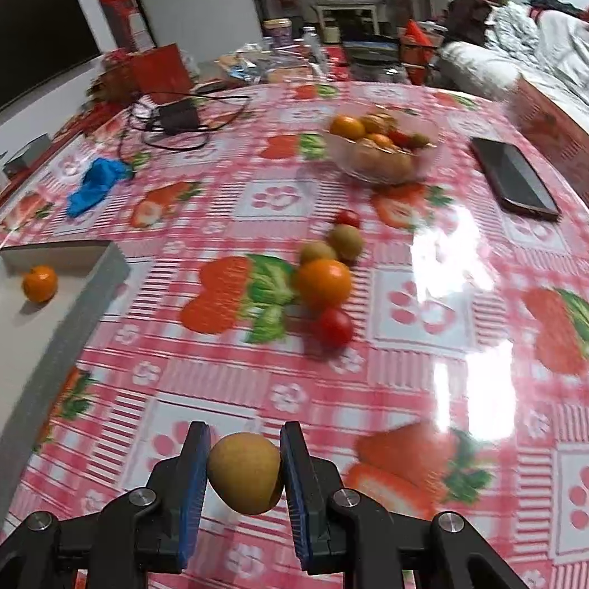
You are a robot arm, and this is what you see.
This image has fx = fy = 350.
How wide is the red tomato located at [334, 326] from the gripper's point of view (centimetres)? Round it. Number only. 2
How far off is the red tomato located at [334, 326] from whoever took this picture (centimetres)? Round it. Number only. 19
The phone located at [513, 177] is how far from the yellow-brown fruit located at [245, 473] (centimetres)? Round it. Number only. 38
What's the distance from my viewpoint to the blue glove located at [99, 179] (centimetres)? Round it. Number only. 39
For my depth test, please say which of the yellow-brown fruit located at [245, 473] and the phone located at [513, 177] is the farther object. phone
